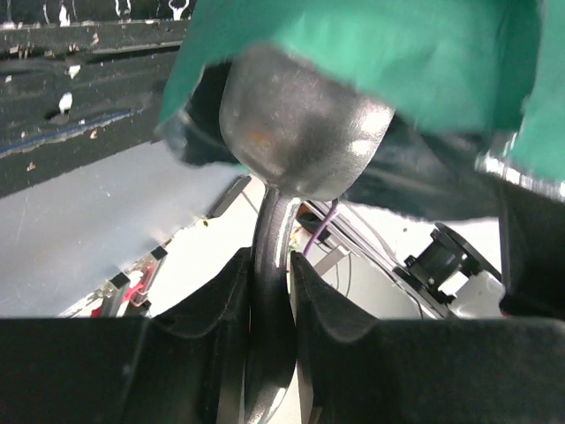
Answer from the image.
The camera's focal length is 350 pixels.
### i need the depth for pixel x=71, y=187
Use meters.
Somewhere near 0.366 m.

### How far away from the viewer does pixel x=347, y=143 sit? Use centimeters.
Pixel x=347, y=143 sits about 9.7 cm away.

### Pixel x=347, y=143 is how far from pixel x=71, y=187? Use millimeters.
About 359 mm.

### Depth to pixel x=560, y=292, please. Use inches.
About 5.6 in.

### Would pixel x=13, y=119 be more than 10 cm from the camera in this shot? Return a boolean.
true

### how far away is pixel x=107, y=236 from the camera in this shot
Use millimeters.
526 mm from the camera.

